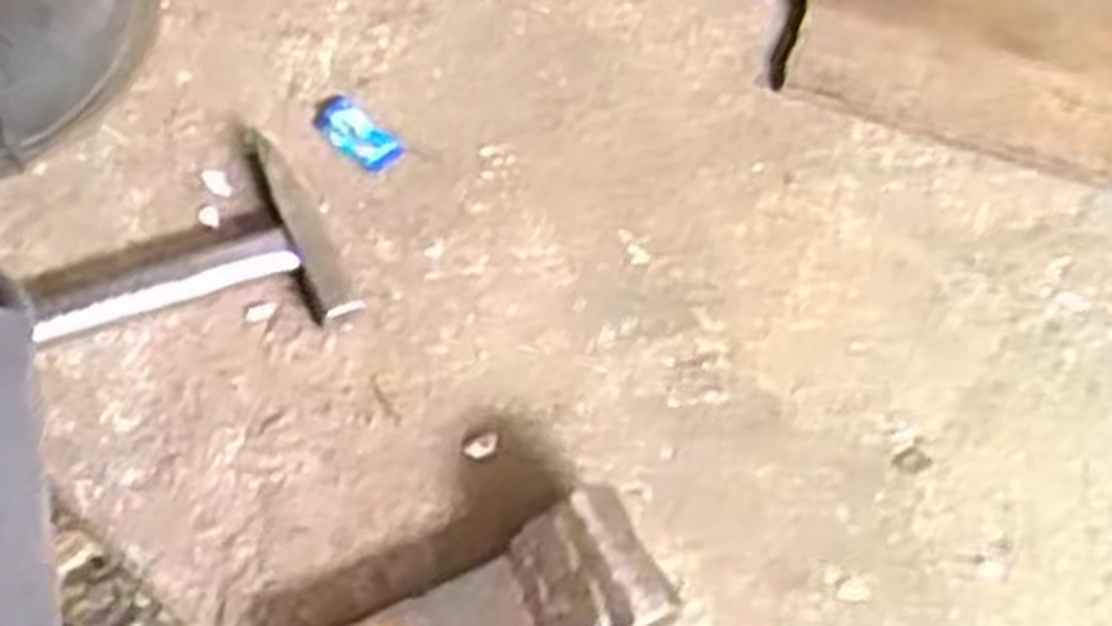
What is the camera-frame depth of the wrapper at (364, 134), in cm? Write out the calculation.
Edge pixels: (319, 102), (393, 164)
Physical span across the view ≈ 5.1 cm
Span in the image = √((393 − 319)² + (164 − 102)²) = 97 px
Focal length ≈ 1400 px
Distance from the camera = focal length × physical span / span in the image = 1400 × 5.1 / 97 = 73.6 cm
